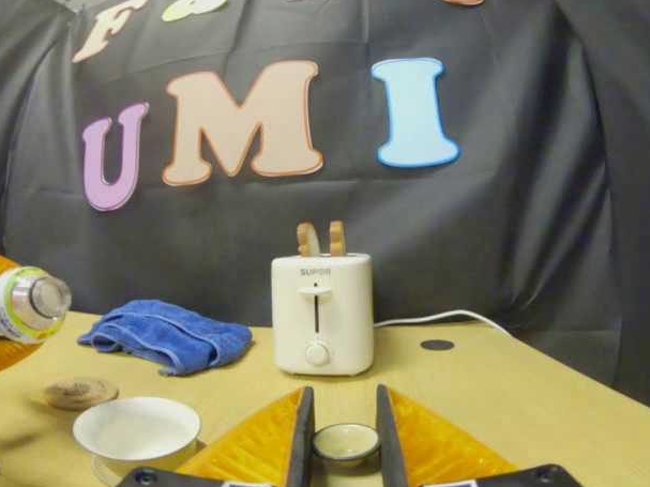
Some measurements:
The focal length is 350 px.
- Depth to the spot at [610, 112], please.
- 54 cm
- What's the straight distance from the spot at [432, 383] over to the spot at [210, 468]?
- 38 cm
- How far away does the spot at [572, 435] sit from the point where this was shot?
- 20 cm
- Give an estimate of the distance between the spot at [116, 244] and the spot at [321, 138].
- 64 cm
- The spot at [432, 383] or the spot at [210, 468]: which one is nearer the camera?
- the spot at [210, 468]
